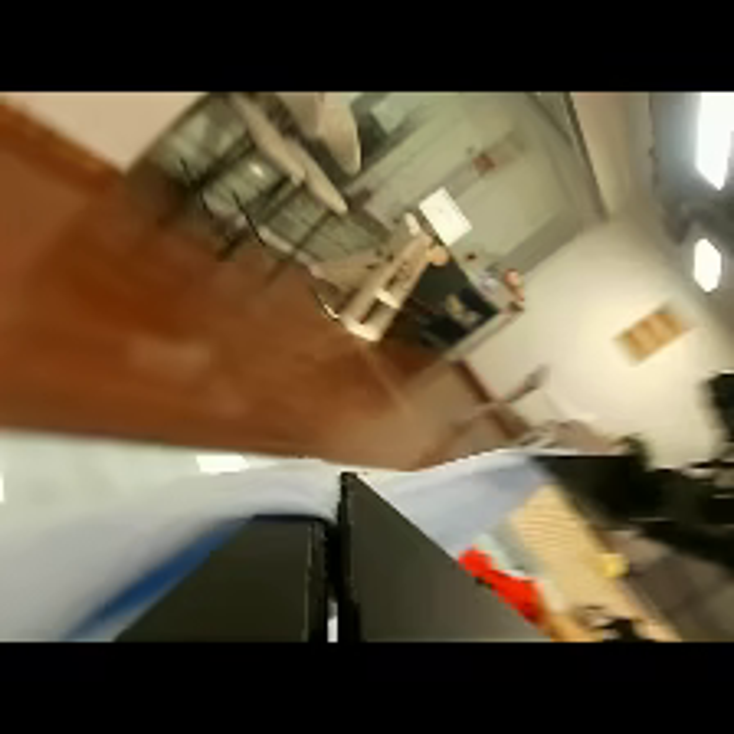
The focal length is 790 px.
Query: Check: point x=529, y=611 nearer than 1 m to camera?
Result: no
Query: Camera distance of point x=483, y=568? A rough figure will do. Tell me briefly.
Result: Close to 1.8 m.
